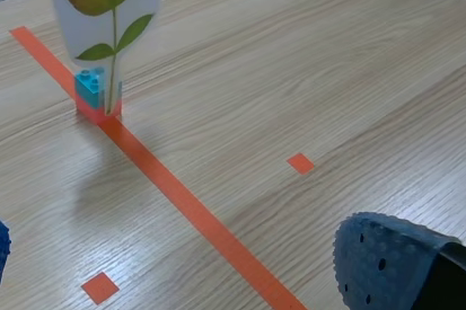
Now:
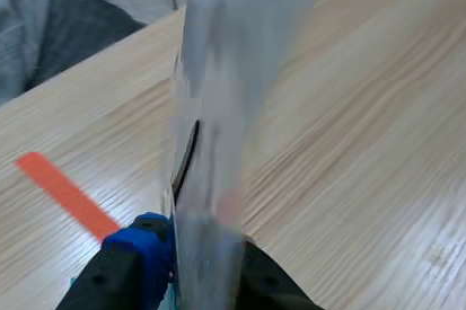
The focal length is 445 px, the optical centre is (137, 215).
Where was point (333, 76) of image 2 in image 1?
[249, 7]
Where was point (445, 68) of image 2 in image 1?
[335, 12]
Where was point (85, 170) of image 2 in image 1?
[54, 41]
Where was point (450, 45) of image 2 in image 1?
out of view
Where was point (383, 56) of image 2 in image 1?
out of view
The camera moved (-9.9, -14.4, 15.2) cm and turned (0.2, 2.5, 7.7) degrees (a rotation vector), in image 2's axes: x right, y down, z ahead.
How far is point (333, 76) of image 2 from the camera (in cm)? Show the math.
Same point in image 1: (249, 7)
Lens distortion: small
Corrected for the turn = (249, 7) rotated by (-0.2, -2.5, -7.7) degrees = (200, -1)
Parallax in x = 200 − 333 = -133 px
Pixels from centre = 200 − 137 = 63 px
Depth = (focal length × move right − pixels from centre × move ahead) / parallax = (445 × (-9.9) − 63 × 15.2) / (-133) = (-4405.5 − 957.6) / (-133) = -5363.1 / (-133) = 40.3 cm
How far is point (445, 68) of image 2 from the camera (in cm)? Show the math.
Same point in image 1: (335, 12)
Lens distortion: too large to triangulate
Depth by eye ≈ 40.6 cm
